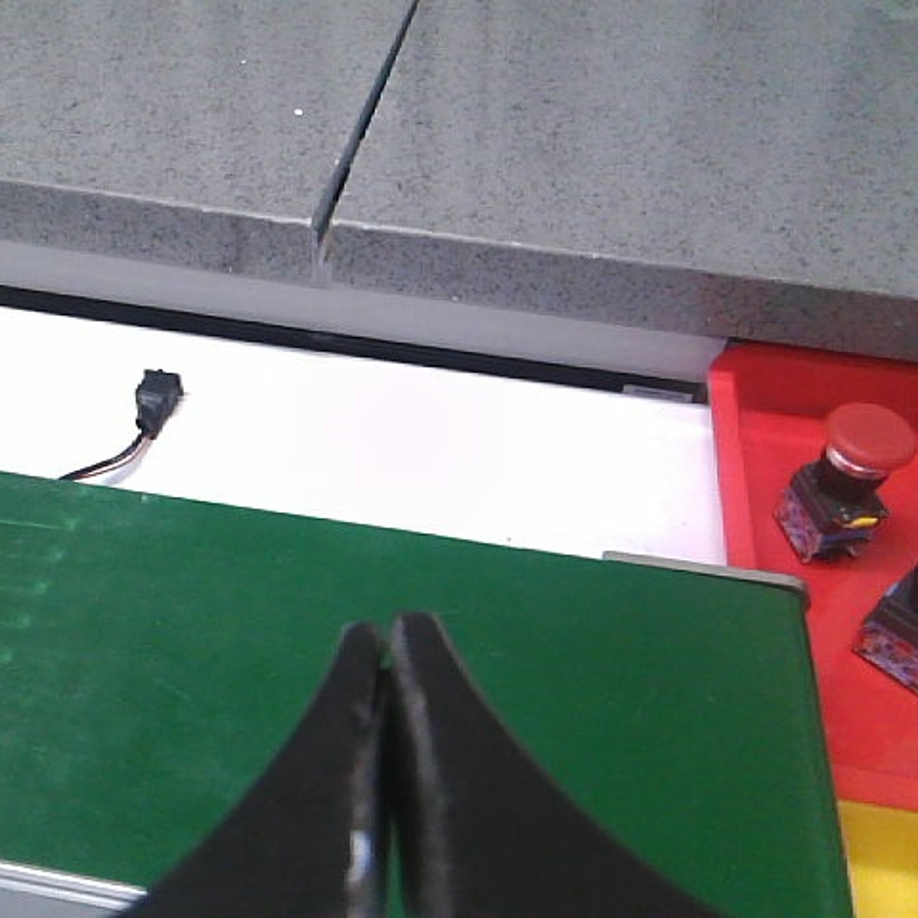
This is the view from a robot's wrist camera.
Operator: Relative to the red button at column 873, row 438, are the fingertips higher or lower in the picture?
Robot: lower
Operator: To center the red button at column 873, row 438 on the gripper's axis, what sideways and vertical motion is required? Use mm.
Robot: 206 to the right / 73 down
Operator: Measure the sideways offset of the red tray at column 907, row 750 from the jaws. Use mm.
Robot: 212 to the right
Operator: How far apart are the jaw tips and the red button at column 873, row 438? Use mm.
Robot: 359
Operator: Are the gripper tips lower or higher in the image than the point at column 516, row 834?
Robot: higher
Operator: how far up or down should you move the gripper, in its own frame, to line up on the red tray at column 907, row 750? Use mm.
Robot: 187 down
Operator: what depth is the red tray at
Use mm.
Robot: 390
